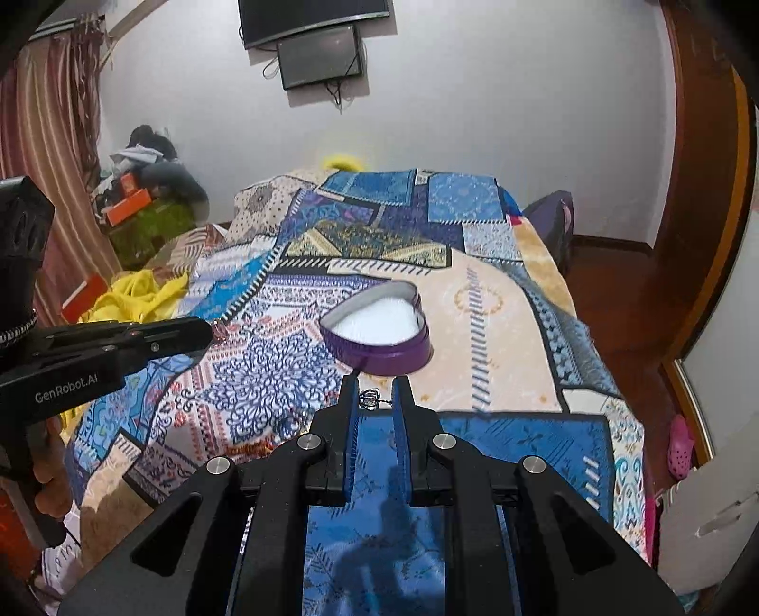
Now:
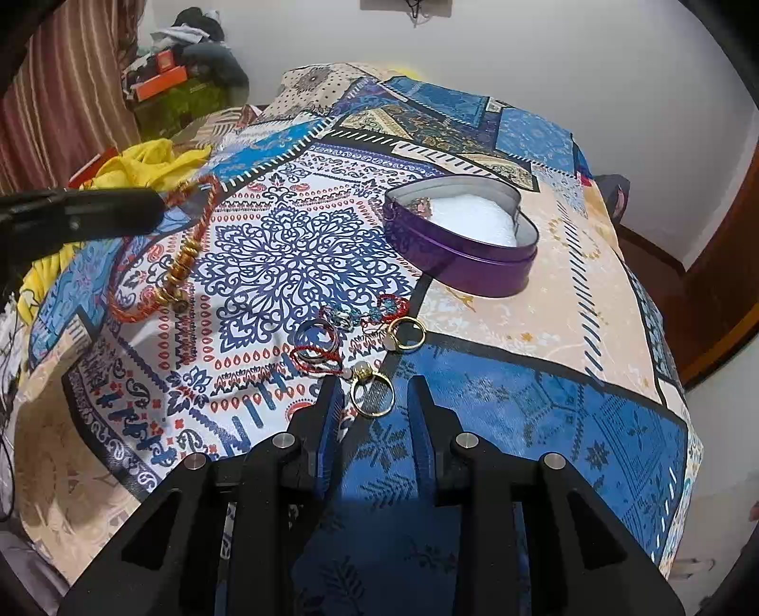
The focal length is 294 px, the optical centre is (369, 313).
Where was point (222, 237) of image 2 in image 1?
[219, 371]
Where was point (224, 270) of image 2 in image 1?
[225, 394]
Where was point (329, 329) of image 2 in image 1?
[297, 420]
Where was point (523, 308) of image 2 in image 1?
[426, 376]
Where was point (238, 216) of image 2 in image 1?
[226, 353]
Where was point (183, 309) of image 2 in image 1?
[204, 422]
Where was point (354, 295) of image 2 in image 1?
[308, 394]
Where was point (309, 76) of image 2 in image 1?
[256, 195]
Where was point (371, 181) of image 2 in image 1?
[314, 303]
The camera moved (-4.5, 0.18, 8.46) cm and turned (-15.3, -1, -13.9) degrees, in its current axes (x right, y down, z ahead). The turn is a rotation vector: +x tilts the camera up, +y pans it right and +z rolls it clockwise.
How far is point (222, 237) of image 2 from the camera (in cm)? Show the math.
In image 1: (219, 371)
Lens distortion: too large to triangulate
Estimated depth: about 18.3 cm
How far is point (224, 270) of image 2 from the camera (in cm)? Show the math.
In image 1: (225, 394)
Lens distortion: too large to triangulate
Estimated depth: about 16.0 cm
